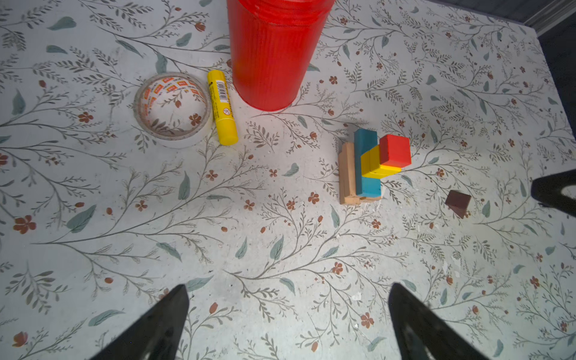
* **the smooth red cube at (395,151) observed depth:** 22.7 cm
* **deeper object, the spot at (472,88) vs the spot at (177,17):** the spot at (472,88)
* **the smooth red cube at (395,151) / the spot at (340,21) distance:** 30.5 cm
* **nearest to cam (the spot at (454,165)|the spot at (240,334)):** the spot at (240,334)
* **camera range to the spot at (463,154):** 38.3 cm
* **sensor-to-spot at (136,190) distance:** 24.9 cm
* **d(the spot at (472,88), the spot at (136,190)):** 63.8 cm
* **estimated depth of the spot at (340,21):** 39.1 cm
